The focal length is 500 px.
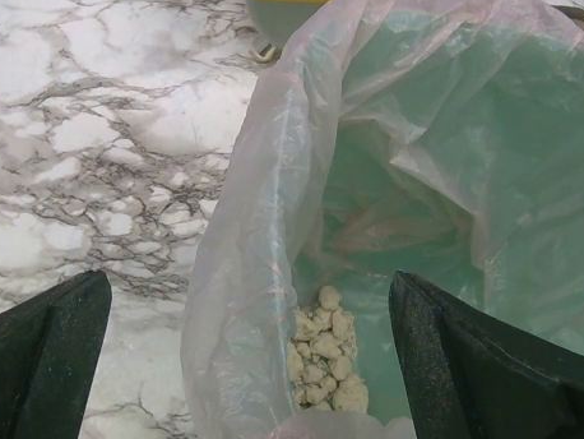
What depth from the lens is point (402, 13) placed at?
0.220m

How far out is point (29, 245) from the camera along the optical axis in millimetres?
394

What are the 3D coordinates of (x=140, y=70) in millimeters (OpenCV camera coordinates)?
(-151, -148, 491)

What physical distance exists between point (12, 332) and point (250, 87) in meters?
0.451

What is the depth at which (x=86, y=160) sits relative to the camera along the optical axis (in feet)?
1.434

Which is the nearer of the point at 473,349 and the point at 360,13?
the point at 473,349

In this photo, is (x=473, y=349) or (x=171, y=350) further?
(x=171, y=350)

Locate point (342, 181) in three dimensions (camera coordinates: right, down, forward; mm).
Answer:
(32, -24, 321)

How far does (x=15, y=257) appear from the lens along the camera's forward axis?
388mm

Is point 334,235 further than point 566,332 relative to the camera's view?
Yes

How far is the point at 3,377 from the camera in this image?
3.44 inches

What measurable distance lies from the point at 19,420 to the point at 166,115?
413 mm

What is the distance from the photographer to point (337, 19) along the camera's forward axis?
207 millimetres

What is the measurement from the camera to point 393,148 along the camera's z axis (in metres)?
0.272

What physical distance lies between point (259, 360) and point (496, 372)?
8.1 cm

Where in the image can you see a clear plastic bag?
(279, 165)

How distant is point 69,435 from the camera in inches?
4.60
